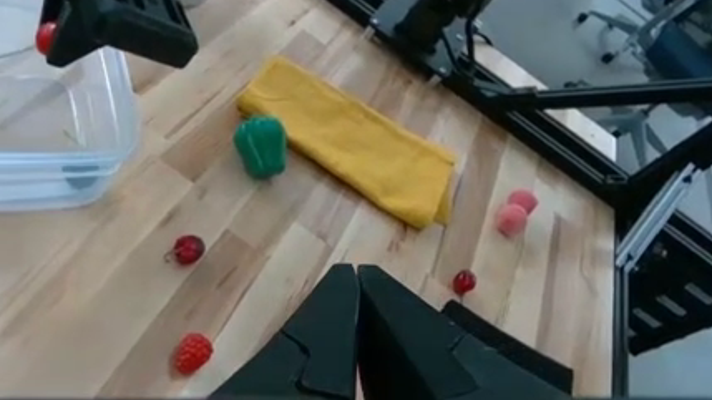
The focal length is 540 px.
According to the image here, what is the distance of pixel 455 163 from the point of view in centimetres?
61.3

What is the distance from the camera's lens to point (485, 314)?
532mm

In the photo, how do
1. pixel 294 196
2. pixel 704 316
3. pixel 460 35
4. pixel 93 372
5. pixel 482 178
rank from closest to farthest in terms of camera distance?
pixel 93 372 < pixel 294 196 < pixel 482 178 < pixel 460 35 < pixel 704 316

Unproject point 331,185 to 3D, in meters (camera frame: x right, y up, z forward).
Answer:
(-0.025, 0.015, 0.528)

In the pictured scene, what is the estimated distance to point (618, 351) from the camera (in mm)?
598

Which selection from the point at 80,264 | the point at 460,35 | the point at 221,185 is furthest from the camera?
the point at 460,35

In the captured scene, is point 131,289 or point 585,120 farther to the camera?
point 585,120

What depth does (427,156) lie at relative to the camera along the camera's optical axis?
603 mm

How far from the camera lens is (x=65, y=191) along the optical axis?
0.360m

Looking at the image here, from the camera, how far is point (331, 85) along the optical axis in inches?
23.57

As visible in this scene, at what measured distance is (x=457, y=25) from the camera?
74.4 cm

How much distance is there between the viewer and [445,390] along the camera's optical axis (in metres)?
0.061

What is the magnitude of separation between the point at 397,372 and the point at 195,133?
17.32 inches

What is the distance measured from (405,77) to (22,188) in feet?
1.596

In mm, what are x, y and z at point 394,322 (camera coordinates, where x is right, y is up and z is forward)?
(5, -18, 78)

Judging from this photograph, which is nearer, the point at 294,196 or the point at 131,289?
the point at 131,289

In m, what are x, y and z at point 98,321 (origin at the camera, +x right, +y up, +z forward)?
(-0.174, -0.082, 0.350)

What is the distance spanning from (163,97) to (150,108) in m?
0.021

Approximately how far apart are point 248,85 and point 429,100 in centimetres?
26.0

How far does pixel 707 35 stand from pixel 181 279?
10.276ft

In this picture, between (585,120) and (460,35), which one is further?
(585,120)

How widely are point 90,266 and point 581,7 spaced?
3833 millimetres

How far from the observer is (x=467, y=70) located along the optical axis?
73.2 centimetres
